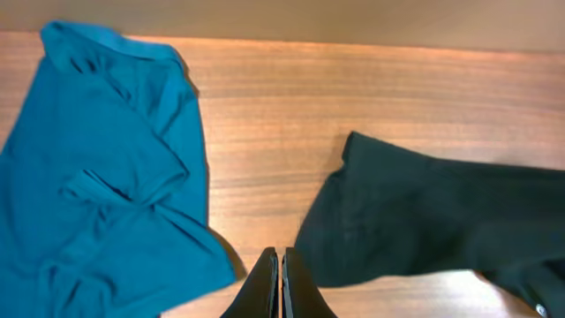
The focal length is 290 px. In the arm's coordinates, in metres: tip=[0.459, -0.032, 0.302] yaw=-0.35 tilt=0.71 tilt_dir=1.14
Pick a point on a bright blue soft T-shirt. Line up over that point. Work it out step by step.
Bright blue soft T-shirt: pixel (112, 253)
Where the gripper would land: (265, 239)
Error right in the image: about -0.194 m
Error up in the image: about -0.017 m
Image right, in the arm's axes = (cos(yaw), sin(yaw)) = (cos(-0.35), sin(-0.35)) = (0.939, -0.343)
Image up, in the arm's axes = (-sin(yaw), cos(yaw)) = (0.343, 0.939)
Move = error right * image right + error up * image up = -0.194 * (0.939, -0.343) + (-0.017) * (0.343, 0.939) = (-0.188, 0.051) m
Goal = tip + move = (0.459, -0.032) + (-0.188, 0.051) = (0.271, 0.019) m
Distance to move = sqrt((-0.188)^2 + 0.051^2) = 0.195 m
Lined up to begin with (within 0.02 m)? 0.195 >= 0.02, so no
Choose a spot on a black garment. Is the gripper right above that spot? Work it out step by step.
Black garment: pixel (415, 215)
Where the gripper would land: (265, 239)
Error right in the image: about 0.213 m
Error up in the image: about 0.035 m
Image right, in the arm's axes = (cos(yaw), sin(yaw)) = (cos(-0.35), sin(-0.35)) = (0.939, -0.343)
Image up, in the arm's axes = (-sin(yaw), cos(yaw)) = (0.343, 0.939)
Move = error right * image right + error up * image up = 0.213 * (0.939, -0.343) + 0.035 * (0.343, 0.939) = (0.212, -0.040) m
Goal = tip + move = (0.459, -0.032) + (0.212, -0.040) = (0.671, -0.072) m
Distance to move = sqrt(0.212^2 + (-0.040)^2) = 0.216 m
Lined up (within 0.02 m)? 0.216 >= 0.02, so no
